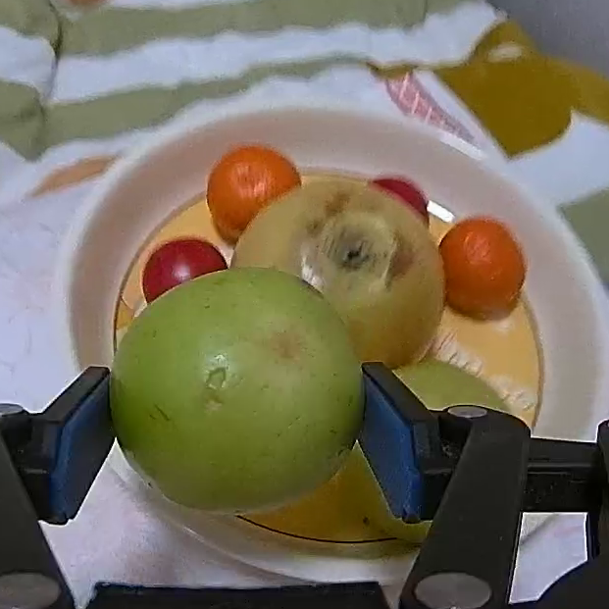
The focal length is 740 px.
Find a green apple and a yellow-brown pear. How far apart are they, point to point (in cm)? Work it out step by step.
Green apple: at (235, 401), depth ≈ 12.0 cm
Yellow-brown pear: at (351, 273), depth ≈ 21.8 cm
Offset in the image plane ≈ 3.7 cm
Depth offset = 21.8 − 12.0 = 9.8 cm
Straight-line distance = √(offset in the image plane² + depth offset²) = √(3.7² + 9.8²) = 10.5 cm
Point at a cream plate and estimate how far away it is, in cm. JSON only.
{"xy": [562, 258], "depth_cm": 27.0}
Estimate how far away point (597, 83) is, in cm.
53.4
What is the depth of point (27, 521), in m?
0.076
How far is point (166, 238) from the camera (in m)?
0.284
